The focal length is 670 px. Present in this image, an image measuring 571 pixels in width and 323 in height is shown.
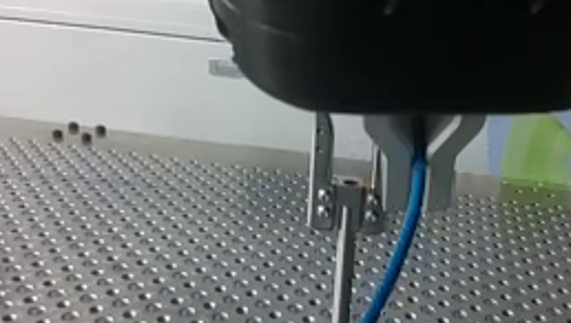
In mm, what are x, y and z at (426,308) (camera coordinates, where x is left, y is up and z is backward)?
(-88, -93, -414)

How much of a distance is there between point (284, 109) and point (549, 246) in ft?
2.289

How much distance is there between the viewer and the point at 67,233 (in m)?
0.495

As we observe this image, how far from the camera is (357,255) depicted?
1.571 feet

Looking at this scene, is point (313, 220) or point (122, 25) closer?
point (313, 220)

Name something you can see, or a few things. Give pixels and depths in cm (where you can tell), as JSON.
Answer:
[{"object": "blue cable", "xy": [388, 282]}, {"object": "clip-topped post", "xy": [339, 295], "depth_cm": 28.1}]

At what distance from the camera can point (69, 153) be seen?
656 mm

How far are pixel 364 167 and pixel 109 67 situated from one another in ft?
2.246

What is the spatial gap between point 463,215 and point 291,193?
15.0 centimetres

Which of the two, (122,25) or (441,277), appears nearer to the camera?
(441,277)

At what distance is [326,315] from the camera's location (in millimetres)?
407

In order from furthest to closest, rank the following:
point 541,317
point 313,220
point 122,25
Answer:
point 122,25, point 541,317, point 313,220

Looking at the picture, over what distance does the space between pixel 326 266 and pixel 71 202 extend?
21.7 centimetres

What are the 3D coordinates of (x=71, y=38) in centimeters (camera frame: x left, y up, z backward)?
(36.0, 20.9, -120.4)

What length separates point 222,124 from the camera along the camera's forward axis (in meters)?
1.187

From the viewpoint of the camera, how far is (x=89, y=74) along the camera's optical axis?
121.7 cm

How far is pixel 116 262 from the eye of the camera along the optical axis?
45.7 cm

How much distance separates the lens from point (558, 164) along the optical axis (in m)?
0.661
